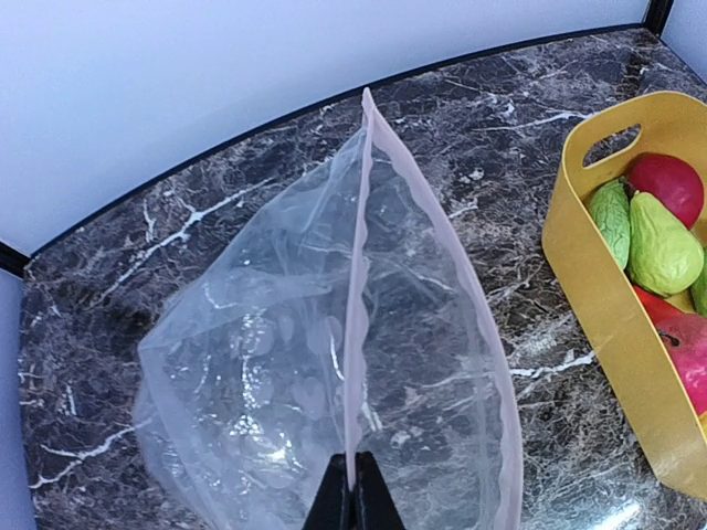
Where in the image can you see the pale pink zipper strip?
(355, 276)

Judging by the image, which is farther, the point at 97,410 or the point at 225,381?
the point at 97,410

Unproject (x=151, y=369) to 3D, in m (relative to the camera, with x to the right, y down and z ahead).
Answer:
(-0.195, 0.104, 0.341)

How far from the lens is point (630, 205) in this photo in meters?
0.25

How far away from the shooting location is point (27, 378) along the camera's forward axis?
0.38m

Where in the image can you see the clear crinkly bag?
(255, 388)

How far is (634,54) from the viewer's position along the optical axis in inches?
15.04

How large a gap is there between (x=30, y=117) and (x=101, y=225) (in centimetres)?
18.1

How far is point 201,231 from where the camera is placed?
15.69 inches

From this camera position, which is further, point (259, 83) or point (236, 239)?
point (259, 83)

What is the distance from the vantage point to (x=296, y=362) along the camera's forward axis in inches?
11.38

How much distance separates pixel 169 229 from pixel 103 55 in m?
0.22

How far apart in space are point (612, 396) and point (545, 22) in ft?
1.59

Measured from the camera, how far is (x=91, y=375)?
0.36 meters

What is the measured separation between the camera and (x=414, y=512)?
0.24 metres

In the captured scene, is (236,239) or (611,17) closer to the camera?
(236,239)

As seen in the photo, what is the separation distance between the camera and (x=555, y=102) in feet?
1.22

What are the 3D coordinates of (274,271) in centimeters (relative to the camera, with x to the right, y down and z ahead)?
(-6.1, 0.4, 33.1)

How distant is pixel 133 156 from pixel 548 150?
50.6 cm
